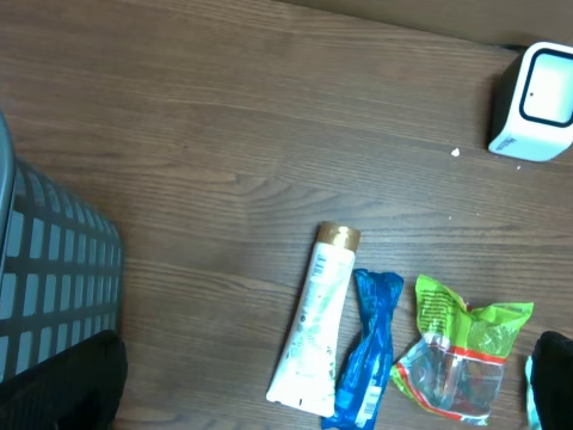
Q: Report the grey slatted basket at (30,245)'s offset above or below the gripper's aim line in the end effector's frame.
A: Go 2.1 inches down.
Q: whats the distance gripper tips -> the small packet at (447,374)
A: Distance is 14.9 inches.
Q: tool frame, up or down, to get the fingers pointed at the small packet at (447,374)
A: It's down.
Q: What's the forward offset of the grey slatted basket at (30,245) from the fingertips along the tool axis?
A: Around 5.5 inches to go.
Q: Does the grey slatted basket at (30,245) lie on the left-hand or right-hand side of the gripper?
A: Left, judging by the image.
